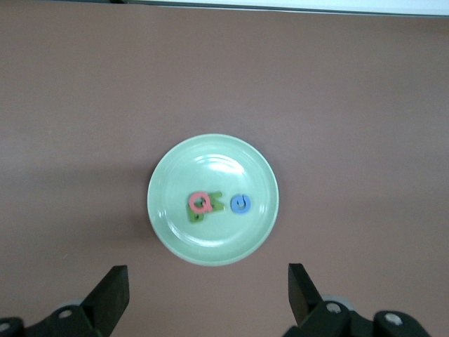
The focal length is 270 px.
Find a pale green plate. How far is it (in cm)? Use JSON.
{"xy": [208, 163], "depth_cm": 42.1}
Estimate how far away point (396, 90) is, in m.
0.45
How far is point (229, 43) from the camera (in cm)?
42.2
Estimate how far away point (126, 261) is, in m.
0.42
